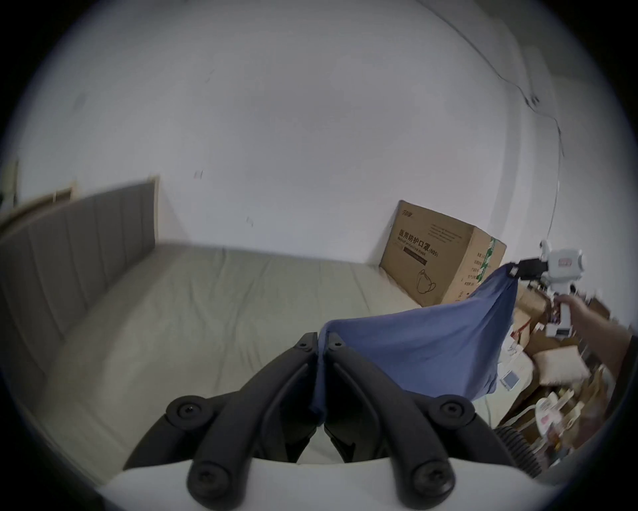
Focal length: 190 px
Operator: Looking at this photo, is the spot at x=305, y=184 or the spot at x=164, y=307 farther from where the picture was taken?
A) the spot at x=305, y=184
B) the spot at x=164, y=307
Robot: A)
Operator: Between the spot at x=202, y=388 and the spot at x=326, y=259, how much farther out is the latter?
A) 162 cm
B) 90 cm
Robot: B)
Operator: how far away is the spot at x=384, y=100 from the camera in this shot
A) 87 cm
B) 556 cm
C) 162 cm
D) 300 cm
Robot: A)
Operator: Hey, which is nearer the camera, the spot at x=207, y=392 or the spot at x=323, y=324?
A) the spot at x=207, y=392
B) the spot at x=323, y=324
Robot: A)
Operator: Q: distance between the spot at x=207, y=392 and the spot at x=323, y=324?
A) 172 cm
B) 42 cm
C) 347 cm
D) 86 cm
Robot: B)
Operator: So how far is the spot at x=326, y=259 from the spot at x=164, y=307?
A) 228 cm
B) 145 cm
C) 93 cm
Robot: C)
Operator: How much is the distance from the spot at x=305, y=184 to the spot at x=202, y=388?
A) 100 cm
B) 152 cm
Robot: A)
